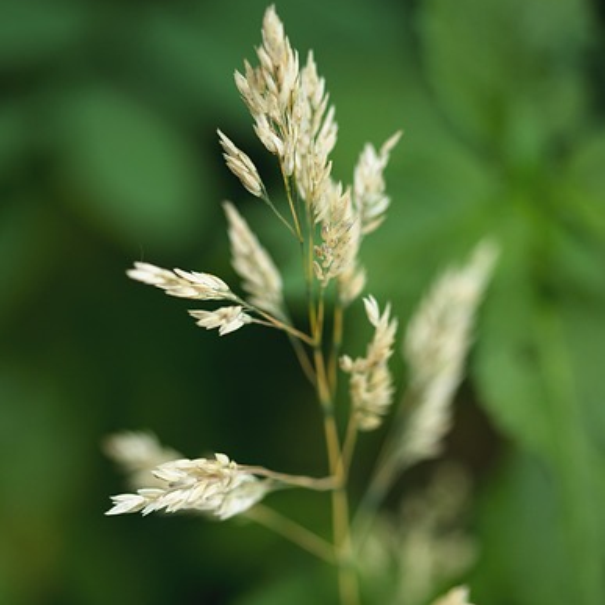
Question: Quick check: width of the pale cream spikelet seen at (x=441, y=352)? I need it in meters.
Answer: 0.007 m

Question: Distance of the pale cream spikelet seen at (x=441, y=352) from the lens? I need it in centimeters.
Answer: 17.8 cm

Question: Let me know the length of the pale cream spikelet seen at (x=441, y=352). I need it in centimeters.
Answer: 2.7 cm

